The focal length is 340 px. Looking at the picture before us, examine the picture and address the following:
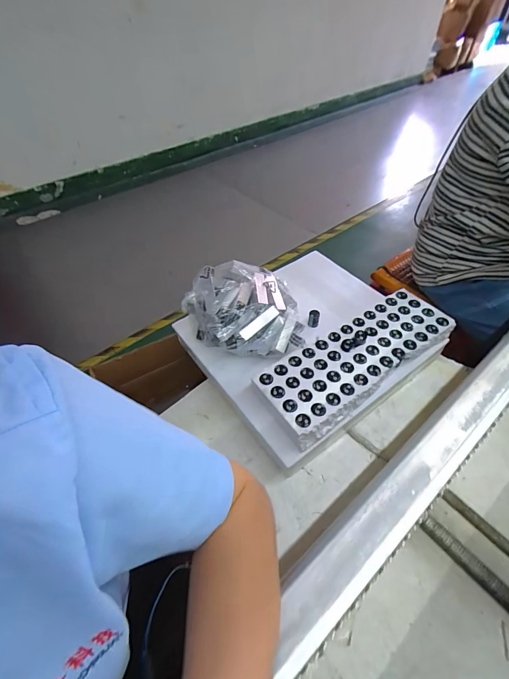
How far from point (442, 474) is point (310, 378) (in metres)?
0.26

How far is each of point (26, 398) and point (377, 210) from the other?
8.471 ft

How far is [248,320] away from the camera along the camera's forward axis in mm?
611

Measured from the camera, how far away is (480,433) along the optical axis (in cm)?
37.3

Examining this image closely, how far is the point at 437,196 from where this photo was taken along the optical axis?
0.84 metres

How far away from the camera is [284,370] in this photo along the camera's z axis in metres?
0.58

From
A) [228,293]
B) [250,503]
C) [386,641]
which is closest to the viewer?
[250,503]

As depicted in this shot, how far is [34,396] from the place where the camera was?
15.4 centimetres

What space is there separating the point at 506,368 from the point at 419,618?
299mm

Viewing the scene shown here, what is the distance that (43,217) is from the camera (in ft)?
7.83

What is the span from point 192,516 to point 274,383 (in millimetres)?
339

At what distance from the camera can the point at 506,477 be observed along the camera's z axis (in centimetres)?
45.0

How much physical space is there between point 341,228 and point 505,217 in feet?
5.19

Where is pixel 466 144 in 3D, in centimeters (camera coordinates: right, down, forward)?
(45.4, -41.6, 71.7)

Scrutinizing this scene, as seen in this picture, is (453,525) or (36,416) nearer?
(36,416)

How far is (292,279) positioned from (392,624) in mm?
634

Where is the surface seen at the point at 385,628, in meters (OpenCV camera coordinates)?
(0.134, 0.297, 0.345)

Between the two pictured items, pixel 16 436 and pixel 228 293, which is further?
pixel 228 293

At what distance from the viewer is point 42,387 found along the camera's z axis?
15.9cm

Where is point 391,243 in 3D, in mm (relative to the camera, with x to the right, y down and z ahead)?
(786, -549, 1926)

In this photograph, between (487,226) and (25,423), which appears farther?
(487,226)

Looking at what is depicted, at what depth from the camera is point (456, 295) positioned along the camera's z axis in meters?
0.84

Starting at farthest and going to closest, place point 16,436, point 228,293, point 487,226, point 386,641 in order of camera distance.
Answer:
point 487,226
point 228,293
point 386,641
point 16,436
